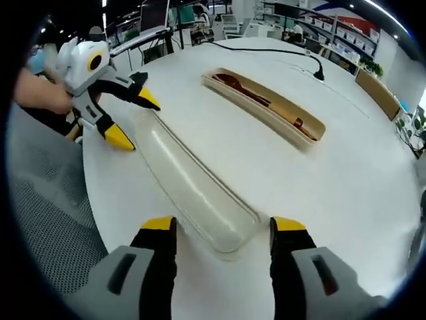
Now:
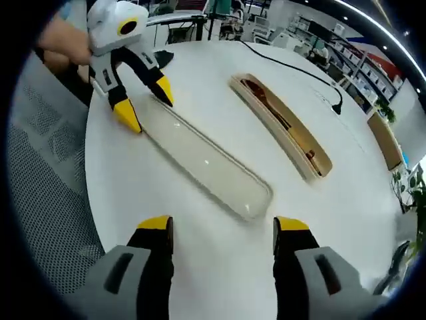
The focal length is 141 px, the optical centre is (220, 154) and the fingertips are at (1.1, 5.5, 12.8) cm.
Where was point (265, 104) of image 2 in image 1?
[239, 90]
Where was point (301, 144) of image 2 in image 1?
[285, 116]
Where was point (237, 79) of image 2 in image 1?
[209, 76]
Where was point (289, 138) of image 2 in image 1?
[270, 113]
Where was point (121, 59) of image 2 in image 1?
[99, 91]
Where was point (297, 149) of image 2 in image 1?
[282, 122]
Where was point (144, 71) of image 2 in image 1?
[124, 91]
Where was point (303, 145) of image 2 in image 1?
[288, 116]
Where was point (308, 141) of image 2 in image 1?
[293, 111]
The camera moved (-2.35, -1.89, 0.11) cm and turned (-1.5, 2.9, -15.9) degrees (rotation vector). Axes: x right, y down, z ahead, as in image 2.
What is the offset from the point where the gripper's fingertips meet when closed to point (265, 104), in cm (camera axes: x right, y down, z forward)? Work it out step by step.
Same point in image 1: (239, 90)
Lens distortion: small
Without the rotation = (239, 90) rotated by (1.5, -2.9, 15.9) degrees = (249, 93)
Parallax in x = 249 - 265 = -16 px
Pixels from centre = 249 - 220 = 29 px
Depth = (focal length · move right - pixels from centre · move ahead) / parallax = (141 · (-2.35) - 29 · 0.11) / (-16) = (-331.35 - 3.19) / (-16) = -334.54 / (-16) = 20.9 cm
Right of the camera ≈ 7.1 cm
Down from the camera ≈ -8.0 cm
From the fingertips = (right, down, depth) - fingertips = (7.1, -8.0, 20.9) - (1.1, 5.5, 12.8) = (6.0, -13.5, 8.1) cm
If I closed now, would that point be between the fingertips? no
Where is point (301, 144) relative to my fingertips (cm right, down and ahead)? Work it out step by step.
Same point in image 1: (285, 116)
Lens distortion: too large to triangulate
Depth ≈ 18.1 cm
Right of the camera ≈ 11.7 cm
Down from the camera ≈ -1.4 cm
From the fingertips = (right, down, depth) - fingertips = (11.7, -1.4, 18.1) - (1.1, 5.5, 12.8) = (10.6, -6.9, 5.3) cm
If I closed now, would that point be between the fingertips? no
